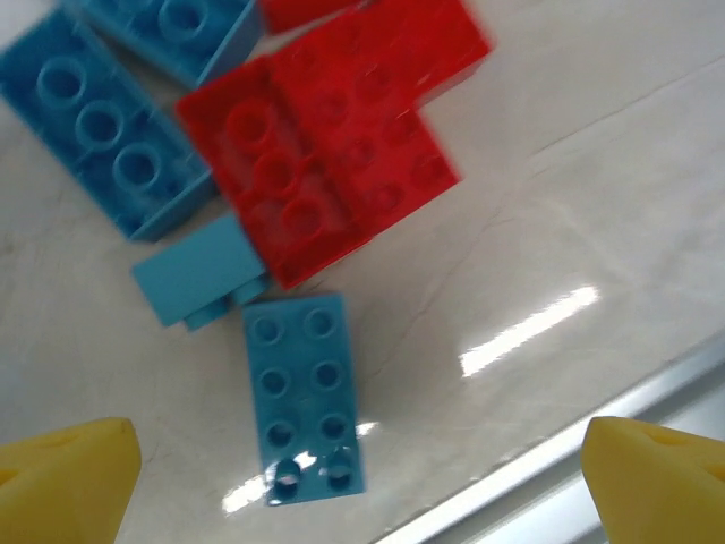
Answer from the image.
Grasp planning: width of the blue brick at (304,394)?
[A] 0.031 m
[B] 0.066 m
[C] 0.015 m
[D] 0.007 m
A
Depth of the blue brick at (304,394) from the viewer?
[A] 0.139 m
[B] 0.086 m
A
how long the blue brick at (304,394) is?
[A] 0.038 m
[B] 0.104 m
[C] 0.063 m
C
